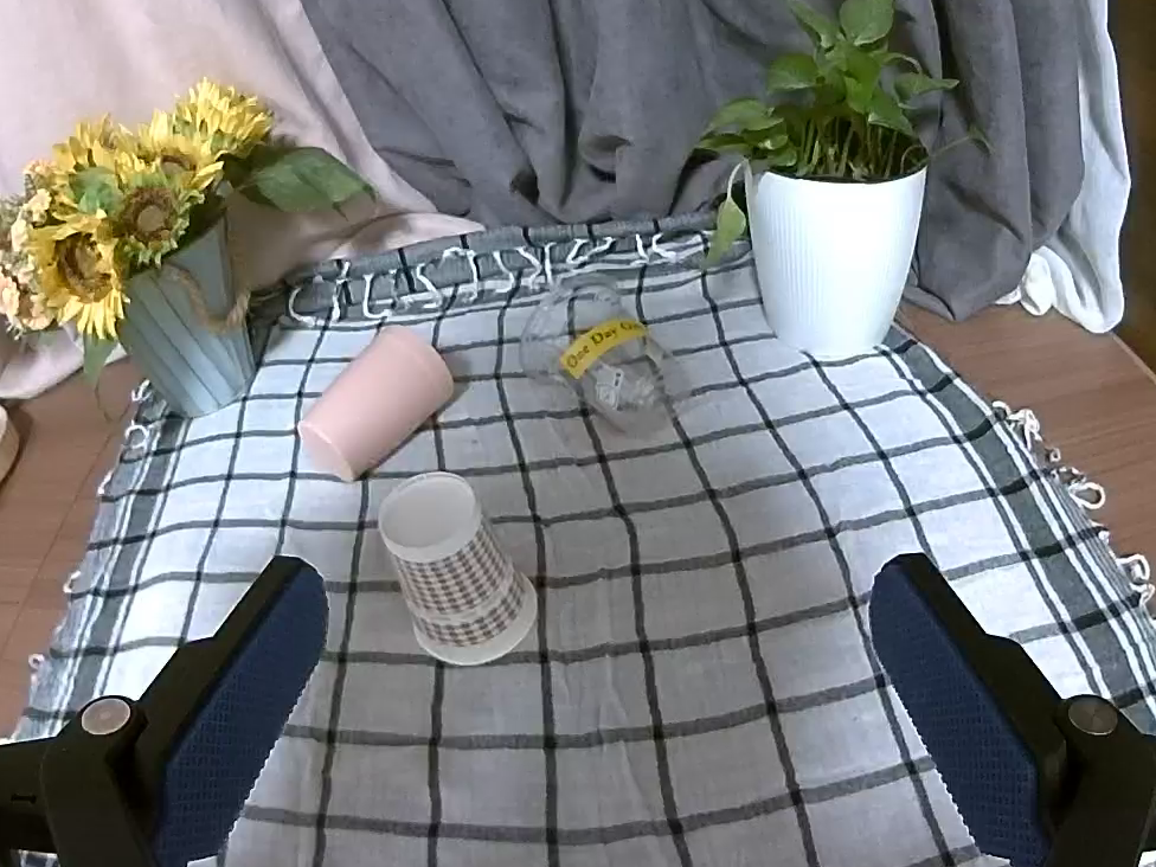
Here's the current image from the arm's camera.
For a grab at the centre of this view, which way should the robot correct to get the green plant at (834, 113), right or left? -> Right
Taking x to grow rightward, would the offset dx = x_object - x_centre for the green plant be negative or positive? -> Positive
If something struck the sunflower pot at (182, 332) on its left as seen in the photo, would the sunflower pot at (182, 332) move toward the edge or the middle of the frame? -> The middle
